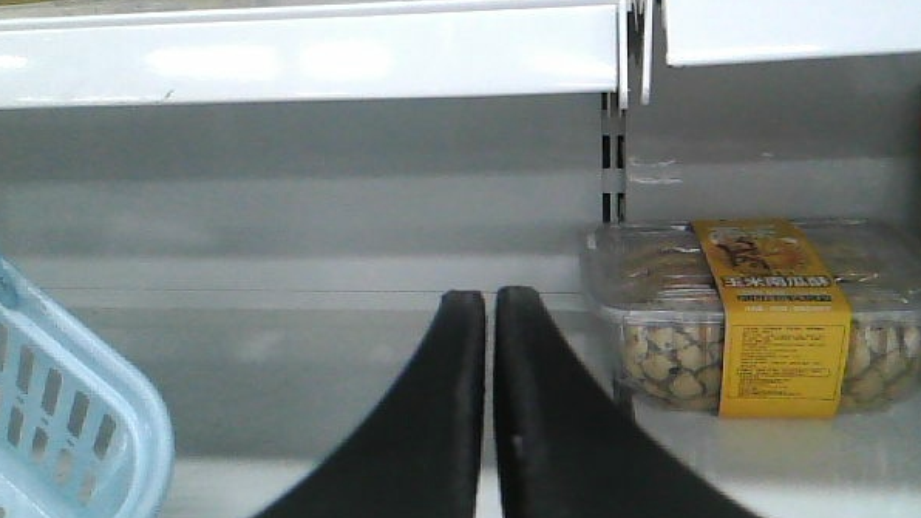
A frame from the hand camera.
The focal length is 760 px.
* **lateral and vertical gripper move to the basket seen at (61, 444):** 0.20 meters to the left / 0.20 meters down
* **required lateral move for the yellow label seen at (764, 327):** right
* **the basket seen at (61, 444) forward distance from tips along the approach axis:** 0.20 meters
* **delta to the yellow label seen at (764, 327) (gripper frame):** 0.17 meters to the right / 0.20 meters down / 0.30 meters forward
